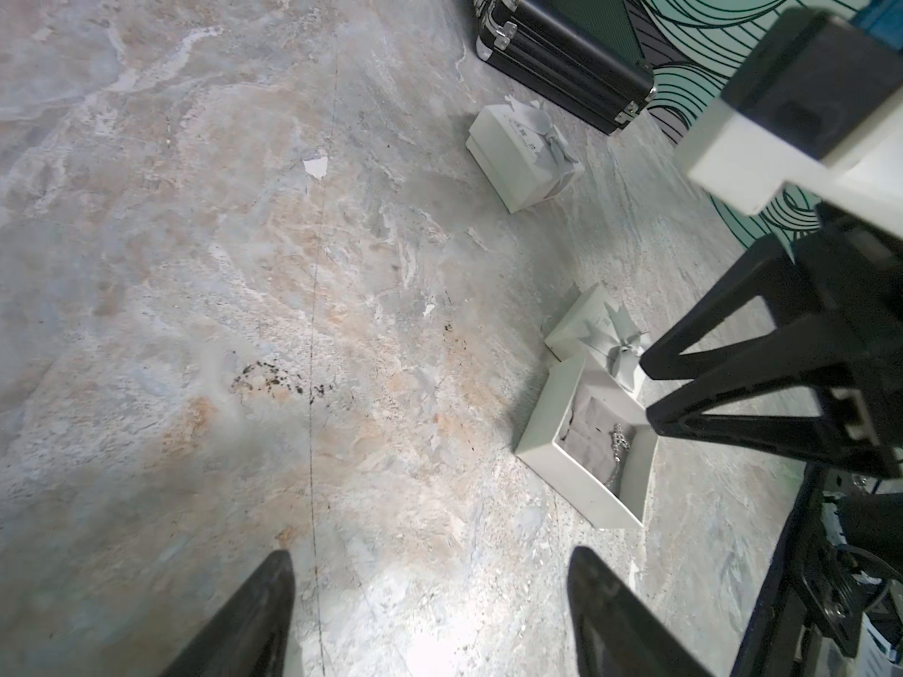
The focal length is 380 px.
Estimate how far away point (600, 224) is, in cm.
38.0
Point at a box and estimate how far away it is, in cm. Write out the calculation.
Location: (612, 511)
Endpoints: (541, 394), (647, 491)
Apparent size = sqrt((647 - 541)^2 + (491 - 394)^2) = 144 px
Physical size: about 8.8 cm
Depth = focal length * physical size / apparent size = 380 * 8.8 / 144 = 23.2 cm
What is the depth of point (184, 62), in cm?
23.0
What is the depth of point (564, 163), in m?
0.310
